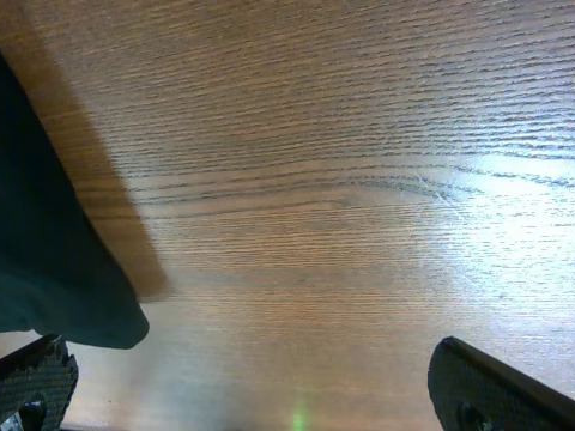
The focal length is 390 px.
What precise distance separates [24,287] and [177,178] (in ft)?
0.41

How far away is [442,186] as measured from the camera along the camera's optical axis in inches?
7.40

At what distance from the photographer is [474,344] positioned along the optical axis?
0.26 metres

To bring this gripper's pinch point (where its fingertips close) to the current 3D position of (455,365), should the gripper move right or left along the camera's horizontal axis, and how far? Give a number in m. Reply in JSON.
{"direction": "right", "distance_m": 0.046}

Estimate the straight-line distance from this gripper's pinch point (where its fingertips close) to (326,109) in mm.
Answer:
114

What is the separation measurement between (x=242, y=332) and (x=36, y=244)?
14.7 centimetres

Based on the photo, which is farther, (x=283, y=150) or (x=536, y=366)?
(x=536, y=366)

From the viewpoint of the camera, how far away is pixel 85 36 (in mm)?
161

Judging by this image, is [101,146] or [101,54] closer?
[101,54]

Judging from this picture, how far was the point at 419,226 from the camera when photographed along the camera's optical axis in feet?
0.67

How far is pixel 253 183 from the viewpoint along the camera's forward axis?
0.20 m

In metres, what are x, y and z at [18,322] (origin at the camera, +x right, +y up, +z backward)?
(-0.196, -0.079, -0.265)

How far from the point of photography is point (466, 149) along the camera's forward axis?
17.5 cm

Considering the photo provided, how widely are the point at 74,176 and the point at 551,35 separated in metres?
0.23

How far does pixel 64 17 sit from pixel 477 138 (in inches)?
7.23

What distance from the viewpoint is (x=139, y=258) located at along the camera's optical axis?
9.61 inches

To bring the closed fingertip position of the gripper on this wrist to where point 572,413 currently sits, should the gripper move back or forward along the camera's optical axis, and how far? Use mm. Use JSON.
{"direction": "back", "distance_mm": 32}

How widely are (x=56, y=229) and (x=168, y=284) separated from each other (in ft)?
0.26

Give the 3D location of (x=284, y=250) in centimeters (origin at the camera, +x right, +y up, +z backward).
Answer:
(-0.2, -2.0, -22.5)

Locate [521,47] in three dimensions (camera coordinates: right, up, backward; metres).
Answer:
(0.085, 0.061, -0.149)

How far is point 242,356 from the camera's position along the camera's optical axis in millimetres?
299

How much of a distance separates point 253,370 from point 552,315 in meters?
0.20

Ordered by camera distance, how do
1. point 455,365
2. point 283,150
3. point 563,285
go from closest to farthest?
1. point 455,365
2. point 283,150
3. point 563,285

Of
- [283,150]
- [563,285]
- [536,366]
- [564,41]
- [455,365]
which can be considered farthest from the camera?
[536,366]

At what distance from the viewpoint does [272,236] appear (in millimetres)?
220

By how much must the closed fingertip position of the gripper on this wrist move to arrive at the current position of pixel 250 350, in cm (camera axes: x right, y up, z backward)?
(-1.9, -6.7, -19.8)

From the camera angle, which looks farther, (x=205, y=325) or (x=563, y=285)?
(x=205, y=325)
